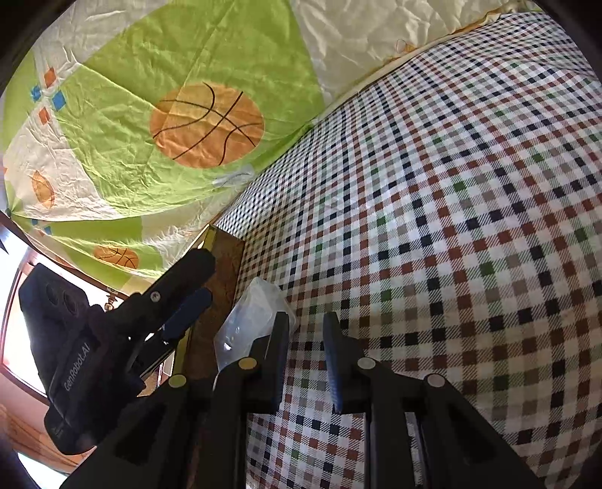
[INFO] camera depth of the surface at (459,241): 3.7 in
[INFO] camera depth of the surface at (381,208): 5.6 in
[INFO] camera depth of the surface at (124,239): 18.6 in
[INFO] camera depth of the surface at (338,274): 5.9 in
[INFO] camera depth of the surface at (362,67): 7.7 in
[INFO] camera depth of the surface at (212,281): 9.6 in
